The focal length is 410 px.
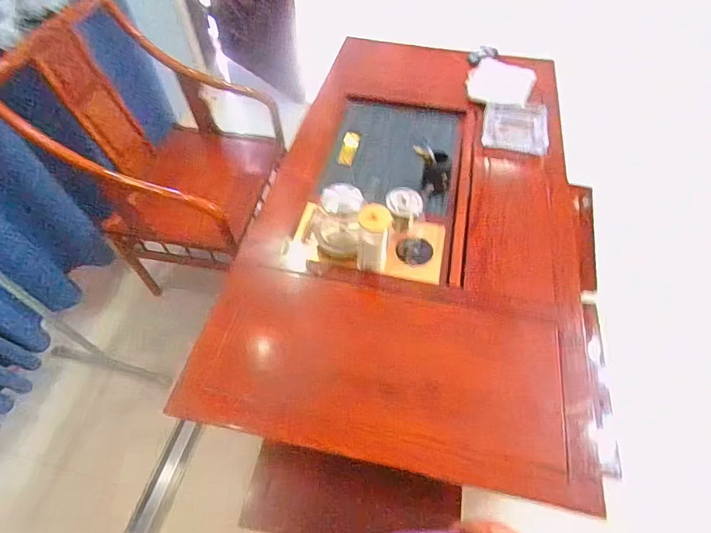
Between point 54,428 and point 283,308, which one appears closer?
point 283,308

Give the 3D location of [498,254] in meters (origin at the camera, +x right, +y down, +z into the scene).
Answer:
(0.349, -0.029, 0.990)

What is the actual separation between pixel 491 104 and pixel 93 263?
1498 mm

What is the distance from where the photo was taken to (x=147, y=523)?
3.928 ft

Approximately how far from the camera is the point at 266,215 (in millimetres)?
1234

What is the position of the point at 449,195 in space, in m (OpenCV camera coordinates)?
(0.259, -0.197, 1.123)

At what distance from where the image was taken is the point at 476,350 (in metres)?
0.841

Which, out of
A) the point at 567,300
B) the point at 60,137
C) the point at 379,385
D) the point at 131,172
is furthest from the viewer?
the point at 131,172

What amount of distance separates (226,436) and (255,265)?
0.648 metres

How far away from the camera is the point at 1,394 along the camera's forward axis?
1.221 metres

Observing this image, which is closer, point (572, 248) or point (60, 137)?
point (572, 248)

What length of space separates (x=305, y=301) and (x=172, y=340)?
829mm

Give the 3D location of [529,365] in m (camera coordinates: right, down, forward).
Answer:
(0.353, 0.202, 0.824)

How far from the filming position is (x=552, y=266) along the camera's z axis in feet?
3.115

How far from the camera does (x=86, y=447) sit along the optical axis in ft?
4.235

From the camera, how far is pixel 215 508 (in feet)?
3.939

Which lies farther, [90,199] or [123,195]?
[90,199]

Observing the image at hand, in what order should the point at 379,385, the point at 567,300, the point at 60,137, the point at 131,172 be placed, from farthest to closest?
the point at 131,172 > the point at 60,137 > the point at 567,300 > the point at 379,385

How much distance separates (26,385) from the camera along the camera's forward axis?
128.0cm

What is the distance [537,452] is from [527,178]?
0.727 meters

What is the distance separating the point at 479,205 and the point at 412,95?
0.876 metres

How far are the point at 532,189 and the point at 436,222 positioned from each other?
0.285m

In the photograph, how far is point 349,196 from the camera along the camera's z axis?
899 millimetres
